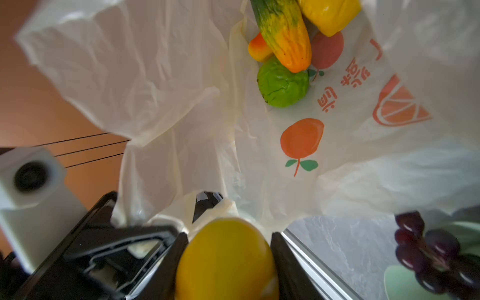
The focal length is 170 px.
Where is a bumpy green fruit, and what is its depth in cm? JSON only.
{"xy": [282, 86], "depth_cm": 22.6}
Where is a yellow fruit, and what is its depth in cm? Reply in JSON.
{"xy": [330, 12], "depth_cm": 16.9}
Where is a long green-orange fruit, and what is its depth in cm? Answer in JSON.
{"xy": [285, 39], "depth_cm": 18.4}
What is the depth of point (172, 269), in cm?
7.1
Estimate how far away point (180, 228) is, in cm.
13.9
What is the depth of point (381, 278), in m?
0.23
